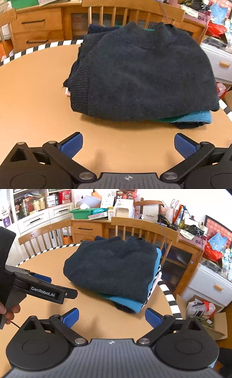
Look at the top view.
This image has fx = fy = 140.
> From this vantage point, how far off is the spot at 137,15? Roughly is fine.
608 millimeters
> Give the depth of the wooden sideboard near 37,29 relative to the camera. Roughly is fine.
717 millimeters
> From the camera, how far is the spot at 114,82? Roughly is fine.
224 millimeters
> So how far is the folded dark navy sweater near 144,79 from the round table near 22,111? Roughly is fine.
262 millimeters
